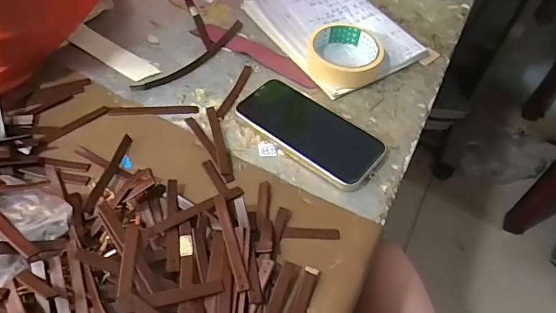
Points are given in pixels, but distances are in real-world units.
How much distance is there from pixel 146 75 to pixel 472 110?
1.223 m

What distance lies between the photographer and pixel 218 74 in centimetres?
52.0

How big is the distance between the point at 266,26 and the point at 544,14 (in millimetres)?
1051

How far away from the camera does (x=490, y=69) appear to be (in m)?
1.321

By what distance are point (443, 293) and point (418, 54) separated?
887 mm

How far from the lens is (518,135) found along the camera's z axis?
1498 millimetres

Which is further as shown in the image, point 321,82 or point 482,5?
point 482,5

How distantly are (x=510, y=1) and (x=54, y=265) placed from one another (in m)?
1.304

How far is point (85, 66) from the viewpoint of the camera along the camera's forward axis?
50.7 centimetres

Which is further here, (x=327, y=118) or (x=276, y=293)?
(x=327, y=118)

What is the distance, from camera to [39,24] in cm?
45.8

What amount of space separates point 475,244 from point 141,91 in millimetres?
1078

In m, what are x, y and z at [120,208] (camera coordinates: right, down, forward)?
(-0.139, 0.046, 0.379)

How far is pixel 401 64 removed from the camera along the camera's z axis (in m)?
0.544

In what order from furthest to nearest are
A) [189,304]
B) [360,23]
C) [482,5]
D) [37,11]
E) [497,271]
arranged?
[497,271] > [482,5] > [360,23] > [37,11] > [189,304]

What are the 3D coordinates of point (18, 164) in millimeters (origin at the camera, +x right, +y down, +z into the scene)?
(-239, 8, 396)

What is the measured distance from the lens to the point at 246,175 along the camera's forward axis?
1.399ft

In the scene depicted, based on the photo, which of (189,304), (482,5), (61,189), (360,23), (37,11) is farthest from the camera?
(482,5)

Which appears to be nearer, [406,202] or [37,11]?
[37,11]

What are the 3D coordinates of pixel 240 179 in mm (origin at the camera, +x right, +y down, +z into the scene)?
(-37, 22, 424)

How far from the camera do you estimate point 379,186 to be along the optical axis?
432mm

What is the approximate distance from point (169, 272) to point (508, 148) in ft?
4.534

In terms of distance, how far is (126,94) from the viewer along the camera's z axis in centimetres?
48.6
